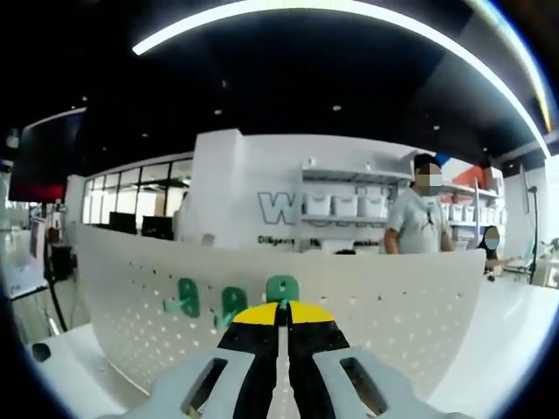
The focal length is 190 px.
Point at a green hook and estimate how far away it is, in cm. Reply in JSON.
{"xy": [281, 288], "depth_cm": 13.0}
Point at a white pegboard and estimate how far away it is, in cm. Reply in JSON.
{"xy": [384, 297], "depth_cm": 13.7}
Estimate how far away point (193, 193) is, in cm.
256.0
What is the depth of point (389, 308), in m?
0.135
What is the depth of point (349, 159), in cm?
258.8
